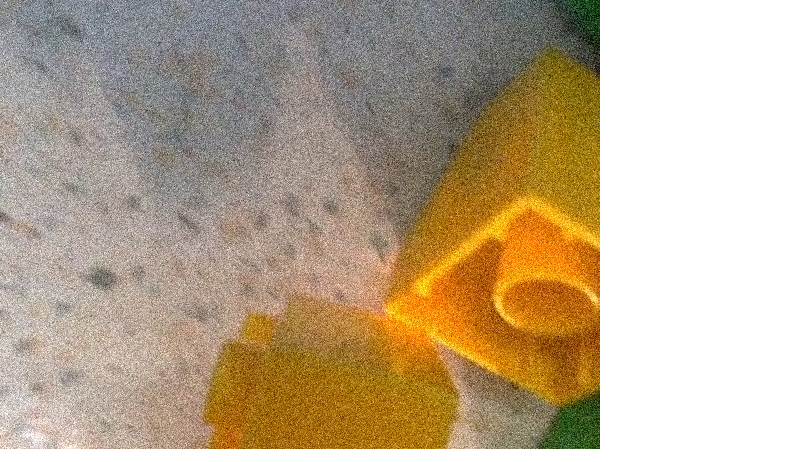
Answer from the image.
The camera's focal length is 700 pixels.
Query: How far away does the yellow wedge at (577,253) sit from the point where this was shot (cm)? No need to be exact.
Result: 9 centimetres
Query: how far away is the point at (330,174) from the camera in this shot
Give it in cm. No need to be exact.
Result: 11 centimetres
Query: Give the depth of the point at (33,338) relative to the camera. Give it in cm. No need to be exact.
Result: 10 centimetres
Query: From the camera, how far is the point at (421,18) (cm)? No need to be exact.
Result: 10 centimetres
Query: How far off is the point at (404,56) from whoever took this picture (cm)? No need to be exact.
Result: 10 centimetres
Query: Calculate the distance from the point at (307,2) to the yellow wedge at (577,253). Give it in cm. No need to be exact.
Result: 5 centimetres
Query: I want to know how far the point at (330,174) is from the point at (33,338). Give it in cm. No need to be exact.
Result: 5 centimetres
